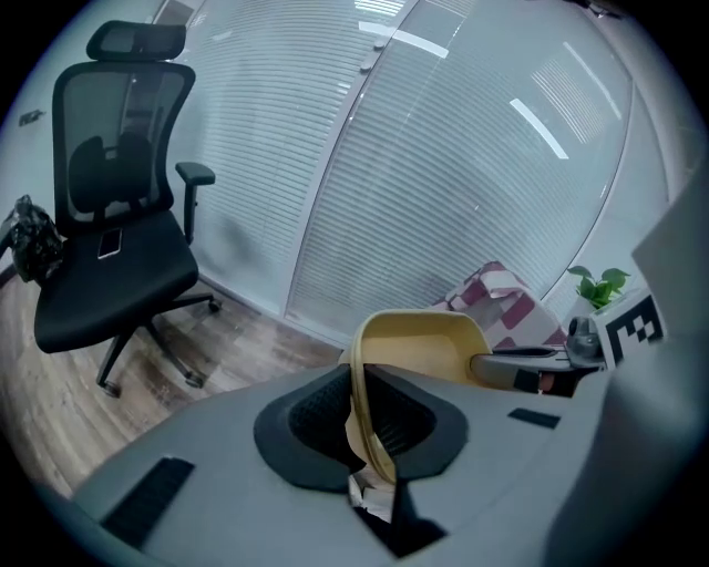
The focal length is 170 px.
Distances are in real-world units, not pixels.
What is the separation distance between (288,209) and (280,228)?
0.269 feet

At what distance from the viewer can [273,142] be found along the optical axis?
411 millimetres

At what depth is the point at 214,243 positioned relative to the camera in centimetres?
65.4

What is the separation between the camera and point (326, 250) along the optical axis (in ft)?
2.00

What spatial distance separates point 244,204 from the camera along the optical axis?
54.0 cm

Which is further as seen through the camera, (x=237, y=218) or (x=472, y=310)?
(x=237, y=218)

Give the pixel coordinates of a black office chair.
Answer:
[105, 245]

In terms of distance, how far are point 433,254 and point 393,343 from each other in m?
0.49

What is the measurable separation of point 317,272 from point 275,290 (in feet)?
0.82

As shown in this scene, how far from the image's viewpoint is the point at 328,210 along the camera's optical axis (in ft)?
1.71

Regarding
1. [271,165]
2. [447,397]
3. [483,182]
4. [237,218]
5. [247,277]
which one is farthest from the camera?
[247,277]

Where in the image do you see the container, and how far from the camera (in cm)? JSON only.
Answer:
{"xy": [415, 347], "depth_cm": 15.9}

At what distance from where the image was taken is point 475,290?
15.76 inches

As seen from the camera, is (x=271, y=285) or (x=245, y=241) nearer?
(x=245, y=241)

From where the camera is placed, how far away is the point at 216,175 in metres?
0.48

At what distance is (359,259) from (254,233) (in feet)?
1.45

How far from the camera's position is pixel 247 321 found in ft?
2.43

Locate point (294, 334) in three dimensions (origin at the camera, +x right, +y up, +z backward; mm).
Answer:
(-316, -272, -812)

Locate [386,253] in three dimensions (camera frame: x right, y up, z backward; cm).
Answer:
(10.8, 10.4, -58.0)
